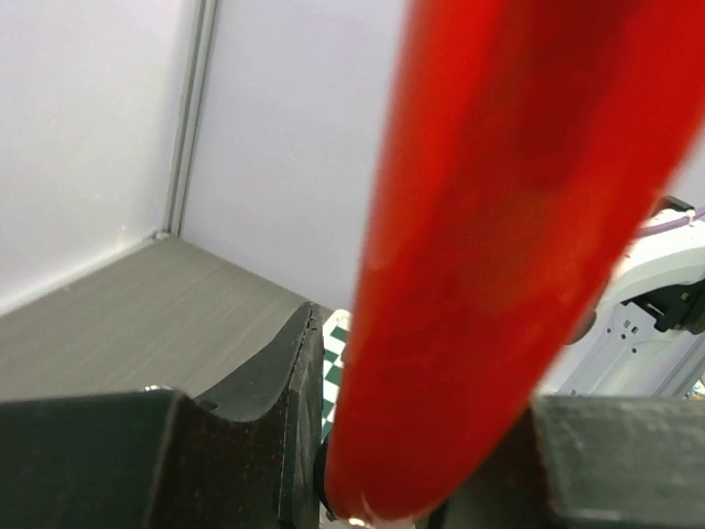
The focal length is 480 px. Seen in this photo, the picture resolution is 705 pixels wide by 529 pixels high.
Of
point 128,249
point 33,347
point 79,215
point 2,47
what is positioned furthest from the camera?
point 128,249

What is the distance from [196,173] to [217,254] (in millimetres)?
168

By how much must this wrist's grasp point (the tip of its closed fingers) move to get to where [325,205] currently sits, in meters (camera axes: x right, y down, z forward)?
(-0.056, -0.131, 0.769)

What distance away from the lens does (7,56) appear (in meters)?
0.579

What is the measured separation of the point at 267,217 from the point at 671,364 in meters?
0.807

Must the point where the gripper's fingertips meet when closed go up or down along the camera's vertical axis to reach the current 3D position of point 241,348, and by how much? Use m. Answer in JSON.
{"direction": "down", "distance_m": 0.116}

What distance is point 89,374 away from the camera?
0.647 meters

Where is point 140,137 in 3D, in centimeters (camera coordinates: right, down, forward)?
(-36.7, -22.1, 84.7)

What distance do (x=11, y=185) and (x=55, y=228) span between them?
110 mm

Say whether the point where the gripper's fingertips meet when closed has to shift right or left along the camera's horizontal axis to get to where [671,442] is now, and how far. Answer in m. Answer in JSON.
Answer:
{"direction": "right", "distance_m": 0.016}

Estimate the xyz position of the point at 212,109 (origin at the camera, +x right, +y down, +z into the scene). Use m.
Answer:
(-0.265, -0.294, 0.921)

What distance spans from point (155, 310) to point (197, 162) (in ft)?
1.090

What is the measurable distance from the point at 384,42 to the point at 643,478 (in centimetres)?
84.1

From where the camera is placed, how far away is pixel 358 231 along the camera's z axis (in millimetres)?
916

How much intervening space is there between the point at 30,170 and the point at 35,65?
13.9 cm

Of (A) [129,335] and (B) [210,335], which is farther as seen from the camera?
(B) [210,335]

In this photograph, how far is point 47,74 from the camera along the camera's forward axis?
634 mm

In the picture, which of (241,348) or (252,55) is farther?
(252,55)

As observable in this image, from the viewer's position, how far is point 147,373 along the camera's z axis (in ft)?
2.223

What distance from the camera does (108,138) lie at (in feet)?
2.545

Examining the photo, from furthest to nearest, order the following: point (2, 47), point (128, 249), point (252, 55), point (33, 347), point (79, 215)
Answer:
point (128, 249) > point (252, 55) > point (79, 215) > point (33, 347) > point (2, 47)

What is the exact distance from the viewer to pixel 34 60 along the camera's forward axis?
0.610 meters

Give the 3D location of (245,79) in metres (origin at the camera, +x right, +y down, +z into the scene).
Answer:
(-0.195, -0.337, 0.880)

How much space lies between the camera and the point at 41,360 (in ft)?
2.106

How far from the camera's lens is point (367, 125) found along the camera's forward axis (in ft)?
2.751

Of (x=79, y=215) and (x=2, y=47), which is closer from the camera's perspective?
(x=2, y=47)

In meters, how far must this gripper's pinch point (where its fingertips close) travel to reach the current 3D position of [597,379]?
0.487
